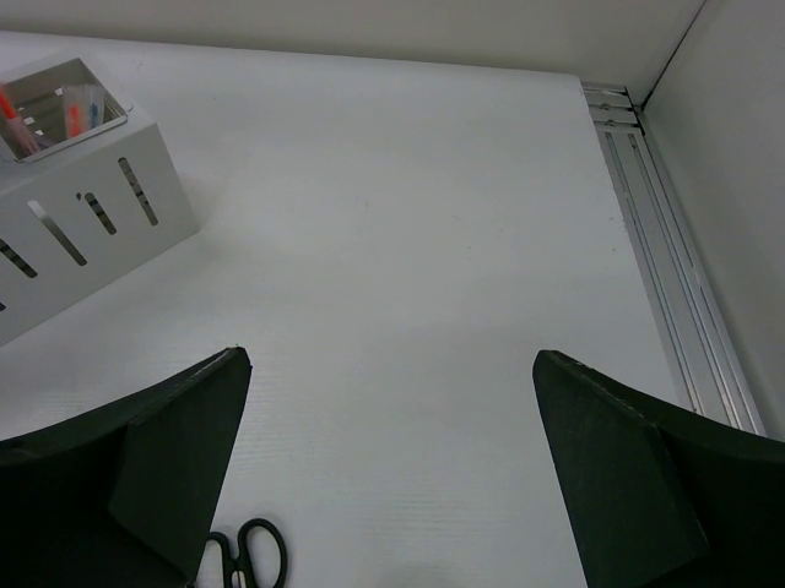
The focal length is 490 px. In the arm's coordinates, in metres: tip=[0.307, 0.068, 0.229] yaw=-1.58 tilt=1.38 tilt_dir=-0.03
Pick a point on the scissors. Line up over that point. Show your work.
Scissors: pixel (241, 564)
Going straight down, the gripper lands at: (362, 479)
Gap right in the image ≈ -0.077 m
Gap up in the image ≈ -0.055 m
Image right, in the arm's axes = (cos(yaw), sin(yaw)) = (cos(-1.58), sin(-1.58)) = (-0.009, -1.000)
Image up, in the arm's axes = (-sin(yaw), cos(yaw)) = (1.000, -0.009)
Move = gap right * image right + gap up * image up = -0.077 * (-0.009, -1.000) + (-0.055) * (1.000, -0.009) = (-0.054, 0.077) m
New position = tip + move = (0.307, 0.068) + (-0.054, 0.077) = (0.253, 0.145) m
Distance to move = sqrt((-0.054)^2 + 0.077^2) = 0.094 m
Lined up to begin with (within 0.02 m)? 0.094 >= 0.02, so no
